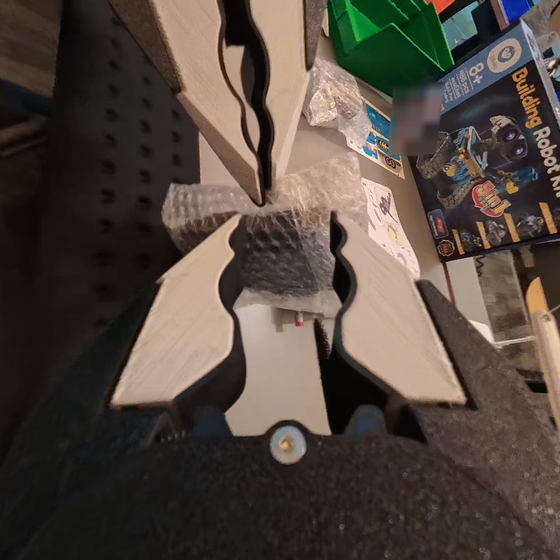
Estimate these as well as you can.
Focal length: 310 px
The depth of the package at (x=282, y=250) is 0.154 meters.
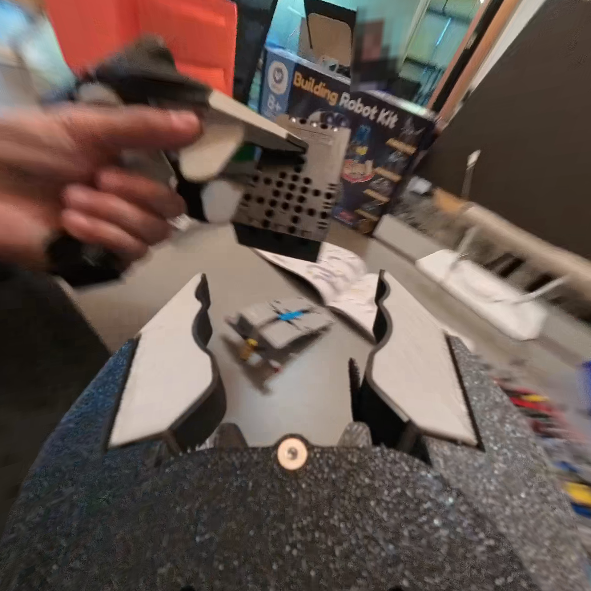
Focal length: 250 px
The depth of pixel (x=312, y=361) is 0.274 meters.
